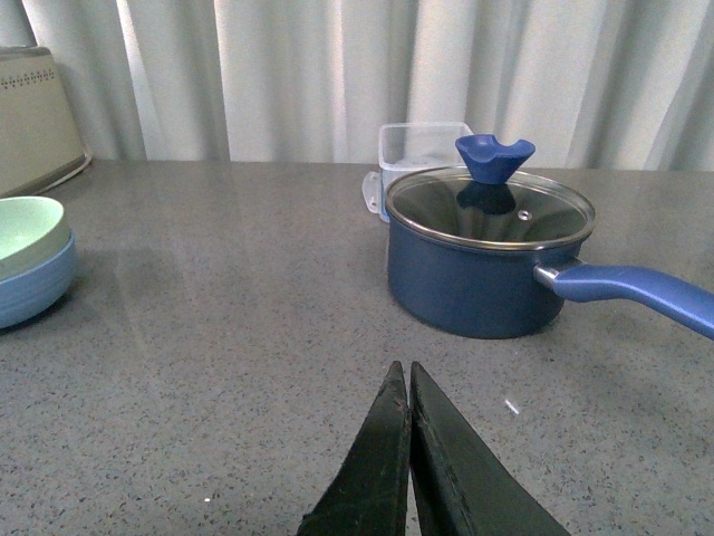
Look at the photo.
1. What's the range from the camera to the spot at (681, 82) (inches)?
about 26in
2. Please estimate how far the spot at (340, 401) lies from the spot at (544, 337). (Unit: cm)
about 17cm
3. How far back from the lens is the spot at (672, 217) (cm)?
about 56cm
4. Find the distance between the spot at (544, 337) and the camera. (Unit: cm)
about 36cm
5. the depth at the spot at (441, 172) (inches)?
about 17in
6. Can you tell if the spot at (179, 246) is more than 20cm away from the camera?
yes
